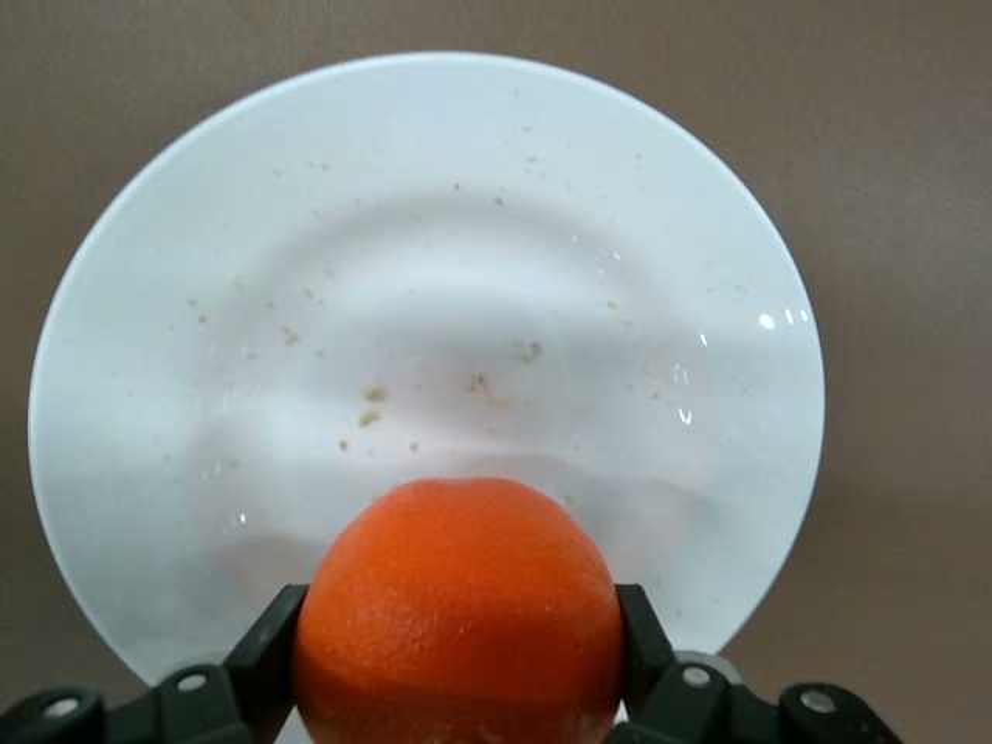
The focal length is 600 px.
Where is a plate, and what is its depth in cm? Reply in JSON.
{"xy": [465, 279], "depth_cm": 18.0}
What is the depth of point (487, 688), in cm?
11.1
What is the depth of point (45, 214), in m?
0.17
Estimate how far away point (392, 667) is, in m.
0.11
